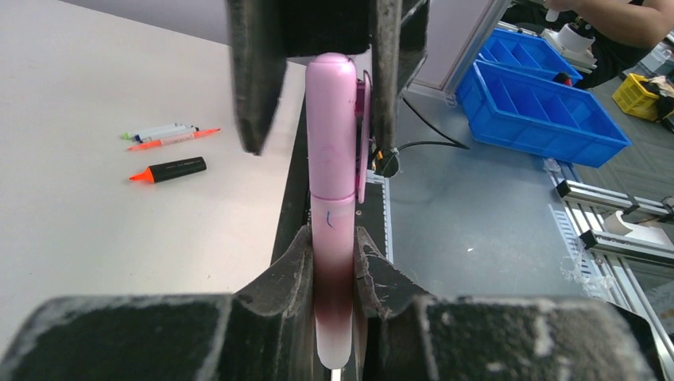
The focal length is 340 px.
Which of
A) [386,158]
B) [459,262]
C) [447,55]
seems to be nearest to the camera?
[459,262]

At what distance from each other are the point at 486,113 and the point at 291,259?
27.43 inches

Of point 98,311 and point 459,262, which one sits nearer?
point 98,311

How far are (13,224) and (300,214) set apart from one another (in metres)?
0.337

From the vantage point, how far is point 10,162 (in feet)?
1.422

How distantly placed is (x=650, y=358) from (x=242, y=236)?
2.004ft

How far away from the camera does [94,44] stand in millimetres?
614

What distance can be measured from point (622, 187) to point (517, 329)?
9.963 feet

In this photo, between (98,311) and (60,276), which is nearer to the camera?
(98,311)

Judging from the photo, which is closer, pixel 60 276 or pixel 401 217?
pixel 60 276

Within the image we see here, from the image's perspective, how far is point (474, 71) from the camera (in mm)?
753

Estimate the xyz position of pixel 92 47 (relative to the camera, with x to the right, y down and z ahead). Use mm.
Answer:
(-443, -261, 608)

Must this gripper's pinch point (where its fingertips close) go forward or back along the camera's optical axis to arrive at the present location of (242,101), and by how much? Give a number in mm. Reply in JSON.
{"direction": "back", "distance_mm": 51}

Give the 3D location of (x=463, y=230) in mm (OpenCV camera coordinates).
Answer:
(207, 64, 565)

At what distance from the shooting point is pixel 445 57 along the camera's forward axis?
77.2 cm

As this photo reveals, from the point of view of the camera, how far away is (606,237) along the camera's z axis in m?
0.616

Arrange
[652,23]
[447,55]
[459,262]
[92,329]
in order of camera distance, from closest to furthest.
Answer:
1. [92,329]
2. [459,262]
3. [447,55]
4. [652,23]

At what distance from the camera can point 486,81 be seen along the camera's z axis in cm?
80.8

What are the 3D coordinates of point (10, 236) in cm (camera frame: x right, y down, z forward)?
(-36.8, 5.0, 38.0)

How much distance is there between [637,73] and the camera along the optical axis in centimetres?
346.9

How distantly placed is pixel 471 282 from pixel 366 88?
475mm

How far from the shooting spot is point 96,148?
0.479 metres

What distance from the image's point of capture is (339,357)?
130 mm

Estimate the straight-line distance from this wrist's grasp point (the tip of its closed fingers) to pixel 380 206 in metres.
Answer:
0.403

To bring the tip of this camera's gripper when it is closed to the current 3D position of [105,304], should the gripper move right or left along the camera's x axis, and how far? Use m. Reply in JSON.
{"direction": "left", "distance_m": 0.022}

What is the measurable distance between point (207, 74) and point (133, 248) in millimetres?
376

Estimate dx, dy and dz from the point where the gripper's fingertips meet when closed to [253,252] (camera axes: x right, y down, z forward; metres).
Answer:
(-0.109, 0.061, 0.297)
